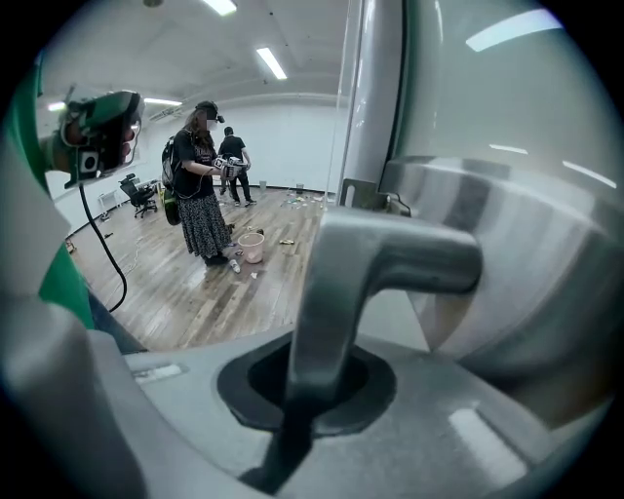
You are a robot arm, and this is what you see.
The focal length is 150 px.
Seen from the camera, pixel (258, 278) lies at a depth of 1.29 m.
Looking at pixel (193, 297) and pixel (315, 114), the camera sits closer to pixel (193, 297).
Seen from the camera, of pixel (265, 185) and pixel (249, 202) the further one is pixel (265, 185).
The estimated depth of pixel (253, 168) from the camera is 3.72 m.
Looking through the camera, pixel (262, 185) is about 3.75 m away.
